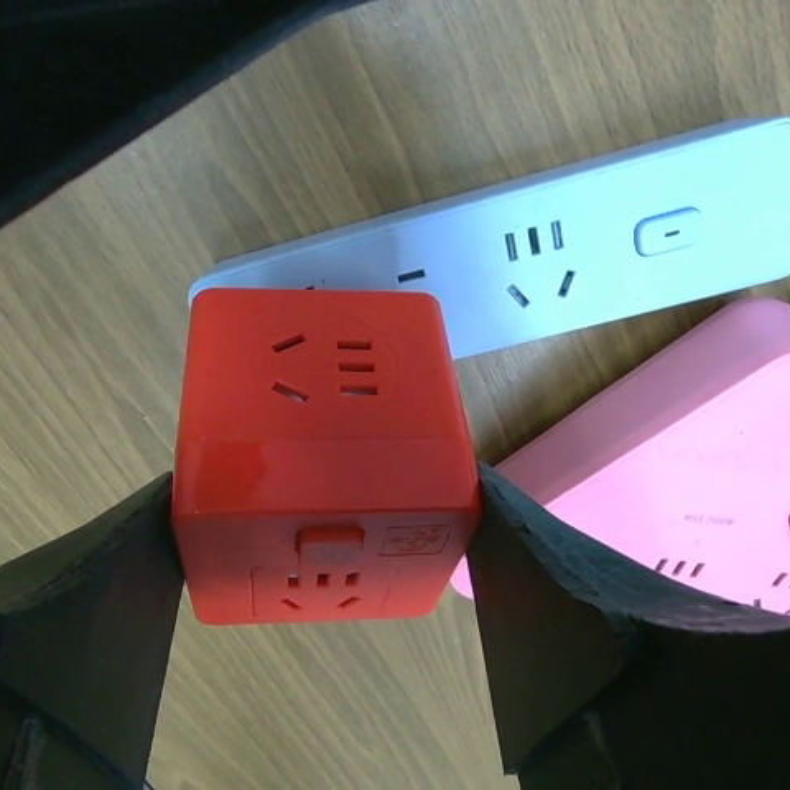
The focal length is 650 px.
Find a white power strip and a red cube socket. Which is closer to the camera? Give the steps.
White power strip: pixel (697, 214), depth ≈ 17.2 cm
Red cube socket: pixel (326, 506), depth ≈ 11.8 cm
Comparison: 11.8 < 17.2
Closer to the camera: red cube socket
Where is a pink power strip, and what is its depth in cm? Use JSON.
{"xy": [706, 468], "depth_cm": 19.1}
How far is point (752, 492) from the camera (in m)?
0.195
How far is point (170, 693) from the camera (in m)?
0.294
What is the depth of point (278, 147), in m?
0.196
